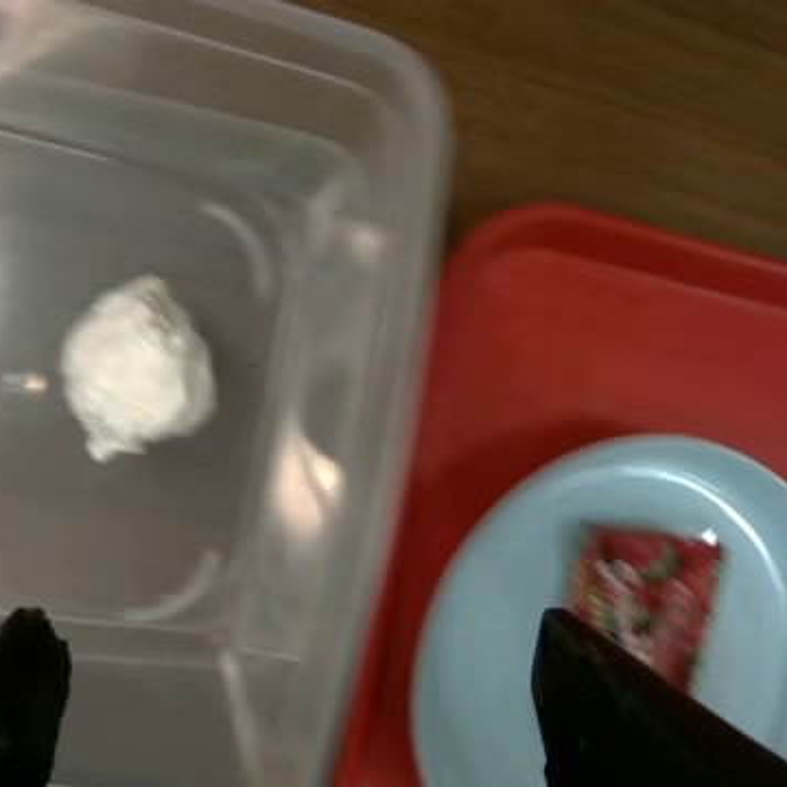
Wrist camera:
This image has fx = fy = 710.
| range to the red snack wrapper from gripper tips | 22cm |
| the pale blue plate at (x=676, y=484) horizontal offset from tool tip | 15cm right |
| the pale blue plate forward distance from tips along the tool axis | 16cm |
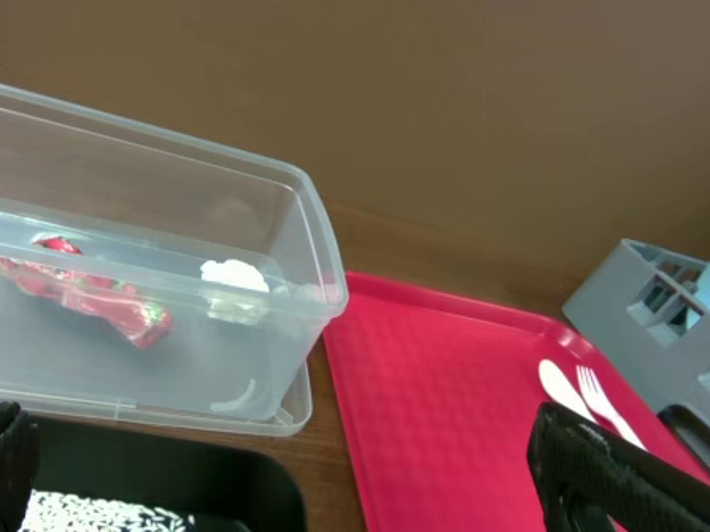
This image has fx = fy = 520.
| range to the white fork from gripper tips | 45cm |
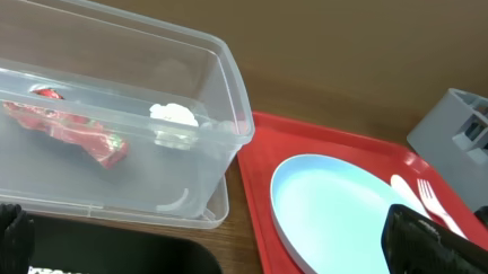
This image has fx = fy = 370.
| range to the pale blue plate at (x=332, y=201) from gripper tips | 33cm |
